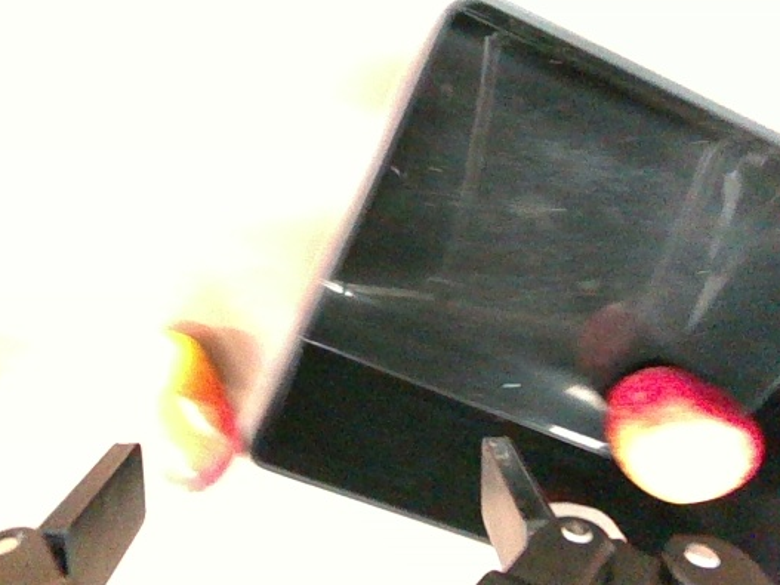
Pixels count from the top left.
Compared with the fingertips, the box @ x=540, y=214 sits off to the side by 11.9 cm right.
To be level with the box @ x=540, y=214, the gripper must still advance 17.3 cm.
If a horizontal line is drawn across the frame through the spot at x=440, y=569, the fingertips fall above it.
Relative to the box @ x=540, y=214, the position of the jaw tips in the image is lower.
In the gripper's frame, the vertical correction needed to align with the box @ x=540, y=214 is 6.0 cm up.
